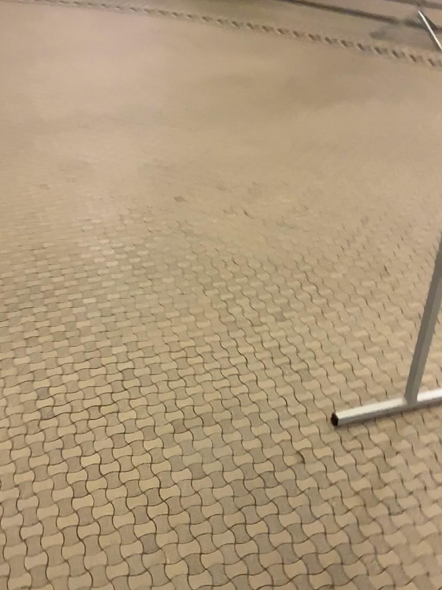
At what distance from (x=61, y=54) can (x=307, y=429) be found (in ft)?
11.4

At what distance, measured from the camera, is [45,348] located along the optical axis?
201 centimetres

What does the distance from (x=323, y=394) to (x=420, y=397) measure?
0.25m

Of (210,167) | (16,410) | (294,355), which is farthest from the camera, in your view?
(210,167)

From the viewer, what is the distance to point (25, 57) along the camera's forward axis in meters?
4.36

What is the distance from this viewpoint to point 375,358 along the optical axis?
77.5 inches

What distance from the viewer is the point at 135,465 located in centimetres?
166

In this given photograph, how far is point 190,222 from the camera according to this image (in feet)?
8.63

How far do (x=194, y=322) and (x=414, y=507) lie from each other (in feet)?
2.86

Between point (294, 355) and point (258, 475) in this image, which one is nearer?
point (258, 475)

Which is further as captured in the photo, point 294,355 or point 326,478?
point 294,355

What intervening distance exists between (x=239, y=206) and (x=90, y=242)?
2.01ft

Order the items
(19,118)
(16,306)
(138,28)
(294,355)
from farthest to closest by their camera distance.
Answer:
(138,28) > (19,118) > (16,306) > (294,355)

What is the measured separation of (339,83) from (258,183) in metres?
1.39

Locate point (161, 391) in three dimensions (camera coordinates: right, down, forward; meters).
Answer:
(-0.16, 0.26, 1.87)

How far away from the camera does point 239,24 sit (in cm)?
495

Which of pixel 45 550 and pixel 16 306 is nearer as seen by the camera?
pixel 45 550

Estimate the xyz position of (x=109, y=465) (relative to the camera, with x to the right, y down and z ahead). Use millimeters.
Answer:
(-270, 415, 1656)

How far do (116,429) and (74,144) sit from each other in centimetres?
185

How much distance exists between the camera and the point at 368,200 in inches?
109

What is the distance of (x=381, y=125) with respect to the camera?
135 inches

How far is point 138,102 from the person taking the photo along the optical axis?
145 inches

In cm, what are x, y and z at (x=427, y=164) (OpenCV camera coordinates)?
(91, -57, 305)
